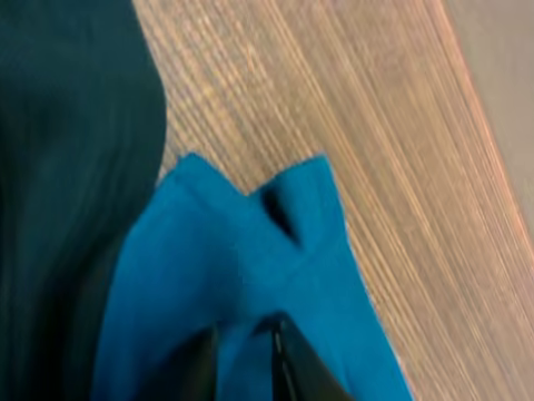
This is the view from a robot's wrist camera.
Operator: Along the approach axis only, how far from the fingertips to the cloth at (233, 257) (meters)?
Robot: 0.020 m
